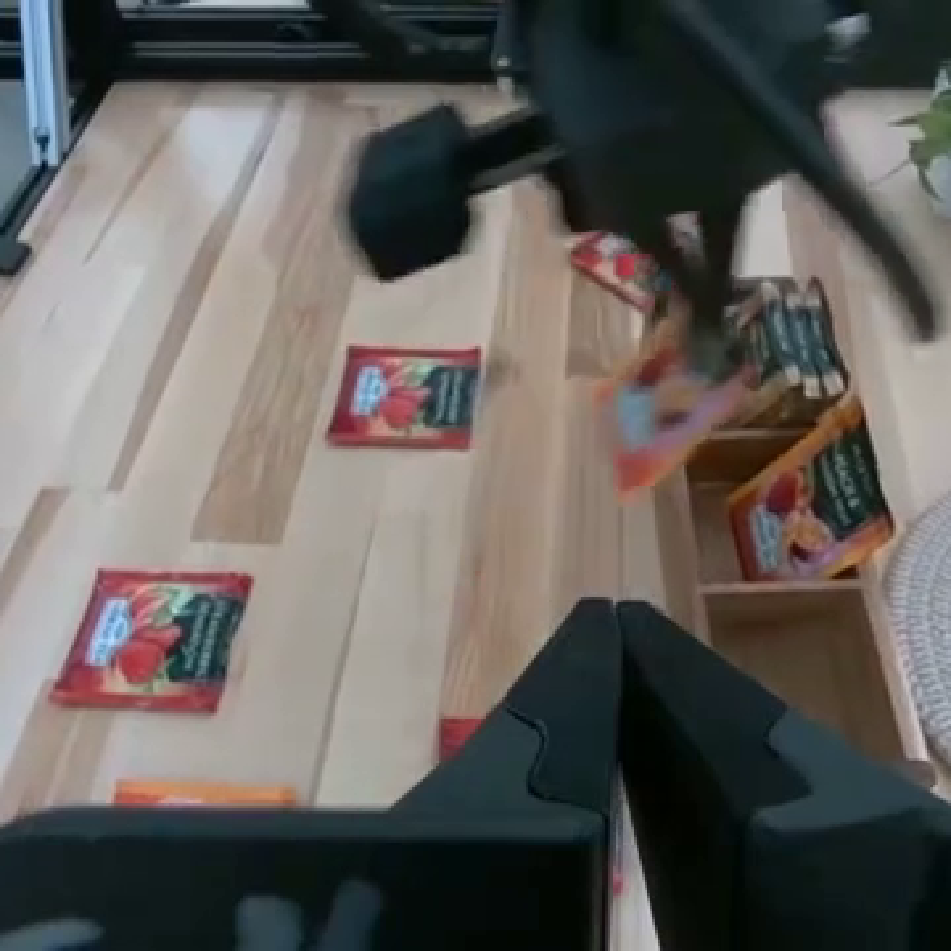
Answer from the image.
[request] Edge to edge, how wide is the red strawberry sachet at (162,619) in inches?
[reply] 2.8
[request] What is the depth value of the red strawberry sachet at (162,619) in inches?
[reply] 15.3
